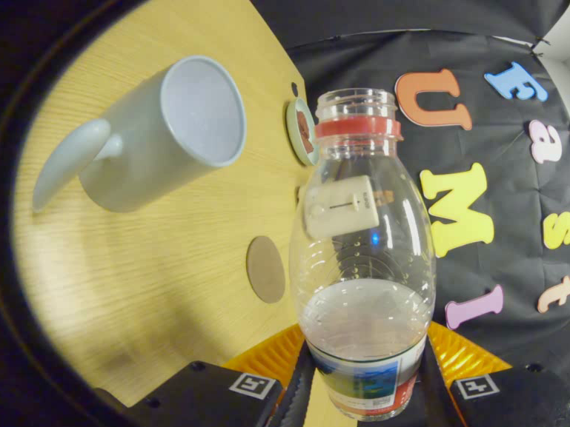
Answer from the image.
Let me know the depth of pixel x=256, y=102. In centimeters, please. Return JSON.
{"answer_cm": 49.1}
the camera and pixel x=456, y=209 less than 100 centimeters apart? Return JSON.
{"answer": true}
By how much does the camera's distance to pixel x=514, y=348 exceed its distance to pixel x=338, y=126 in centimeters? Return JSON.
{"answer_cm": 48.4}
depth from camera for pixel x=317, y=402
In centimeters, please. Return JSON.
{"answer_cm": 33.9}
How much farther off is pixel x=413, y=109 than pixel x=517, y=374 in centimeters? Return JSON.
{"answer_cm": 69.3}
